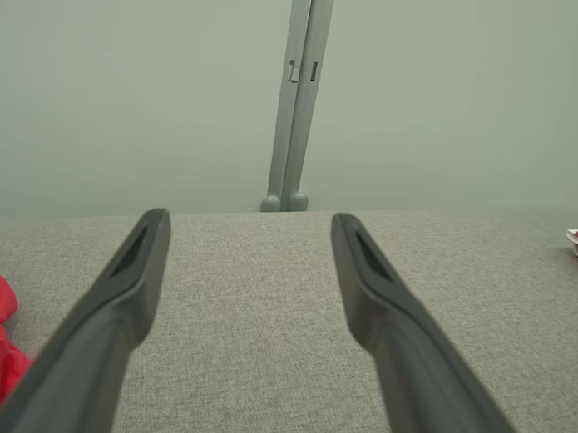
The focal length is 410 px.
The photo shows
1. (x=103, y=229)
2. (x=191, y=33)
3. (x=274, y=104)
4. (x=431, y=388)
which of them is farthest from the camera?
(x=274, y=104)

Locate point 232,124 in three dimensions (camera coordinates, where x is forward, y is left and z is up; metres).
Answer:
(0.668, 0.094, 0.157)

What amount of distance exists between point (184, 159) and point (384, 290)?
621mm

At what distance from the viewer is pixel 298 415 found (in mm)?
234

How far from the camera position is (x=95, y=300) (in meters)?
0.077

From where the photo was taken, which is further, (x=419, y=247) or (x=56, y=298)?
(x=419, y=247)

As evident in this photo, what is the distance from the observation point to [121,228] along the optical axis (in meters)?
0.373

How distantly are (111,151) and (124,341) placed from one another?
23.17 inches

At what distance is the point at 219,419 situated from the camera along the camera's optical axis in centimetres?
22.3

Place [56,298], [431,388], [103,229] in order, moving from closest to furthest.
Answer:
[431,388]
[56,298]
[103,229]

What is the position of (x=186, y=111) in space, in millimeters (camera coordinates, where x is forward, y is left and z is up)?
(622, 162, 169)

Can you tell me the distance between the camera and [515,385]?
28.2 centimetres

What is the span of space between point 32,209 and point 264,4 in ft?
1.563

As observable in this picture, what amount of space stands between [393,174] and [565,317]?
49.3 centimetres

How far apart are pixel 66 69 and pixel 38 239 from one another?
0.974ft

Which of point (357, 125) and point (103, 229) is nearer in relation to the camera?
point (103, 229)

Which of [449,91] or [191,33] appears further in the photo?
[449,91]

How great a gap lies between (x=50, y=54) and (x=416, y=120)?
0.620 meters

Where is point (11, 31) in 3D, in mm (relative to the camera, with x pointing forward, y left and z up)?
(450, 347, 234)

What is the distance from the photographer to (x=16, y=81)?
48.1 centimetres

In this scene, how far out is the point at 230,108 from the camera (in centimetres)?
65.2

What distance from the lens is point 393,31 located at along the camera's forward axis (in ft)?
2.212

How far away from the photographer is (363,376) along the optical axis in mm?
265
